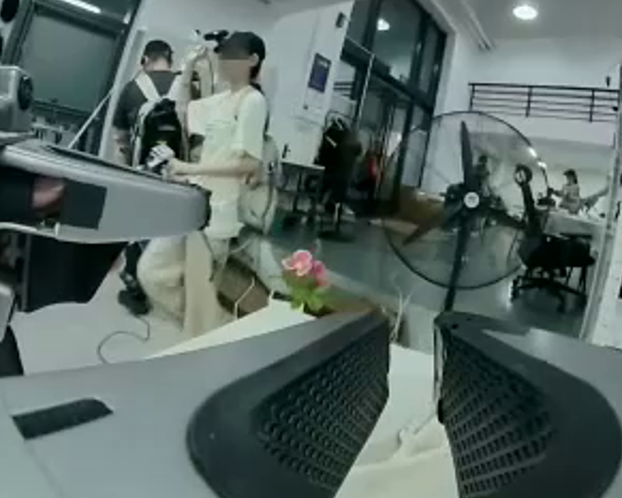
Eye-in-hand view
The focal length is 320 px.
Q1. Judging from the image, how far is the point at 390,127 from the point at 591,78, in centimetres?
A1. Best guess: 444.5 centimetres.

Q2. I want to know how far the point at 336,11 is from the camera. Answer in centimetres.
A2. Around 343.1 centimetres.

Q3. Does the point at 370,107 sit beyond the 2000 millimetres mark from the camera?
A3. yes

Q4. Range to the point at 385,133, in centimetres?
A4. It's about 527.2 centimetres away.

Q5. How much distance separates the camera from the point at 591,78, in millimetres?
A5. 4192 millimetres.

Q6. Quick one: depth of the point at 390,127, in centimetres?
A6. About 530.9 centimetres from the camera.

